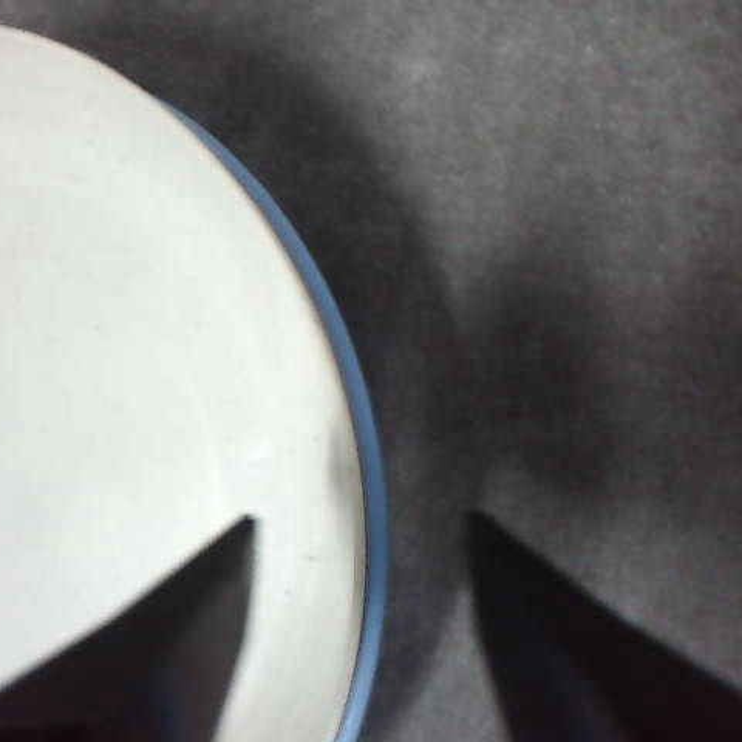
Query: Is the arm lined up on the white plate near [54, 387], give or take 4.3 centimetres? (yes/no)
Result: No.
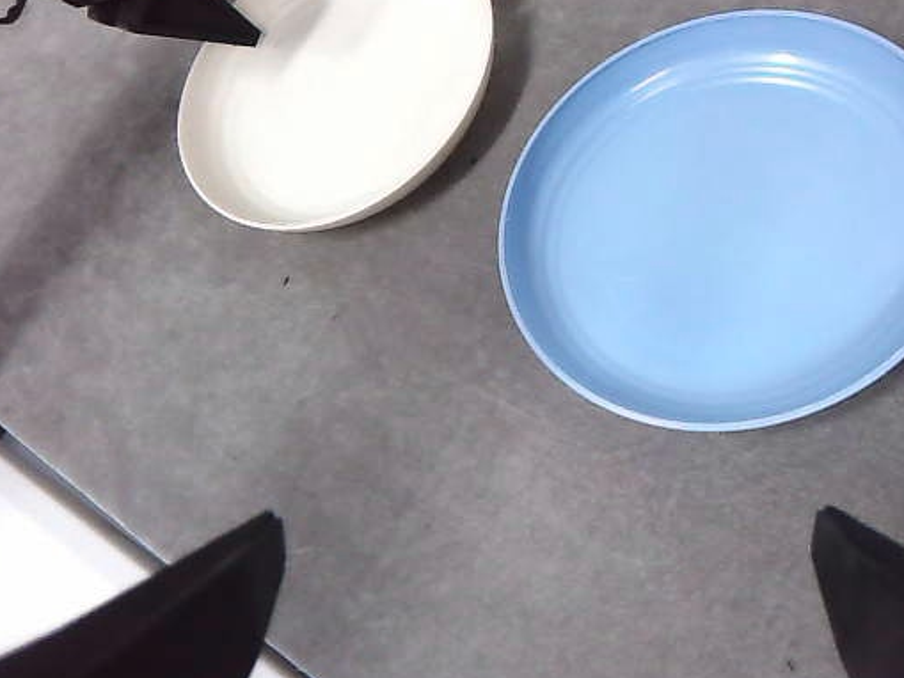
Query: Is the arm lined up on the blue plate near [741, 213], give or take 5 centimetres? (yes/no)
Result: No.
